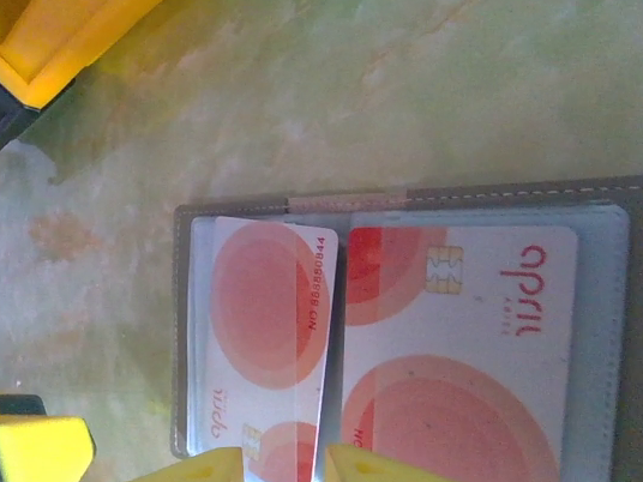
When the card holder seen at column 612, row 362 is dragged toward the photo's centre, which side of it trails, left or right?
Answer: right
Should the camera pan right to bring the card holder seen at column 612, row 362 to the centre of the shot?
Answer: yes
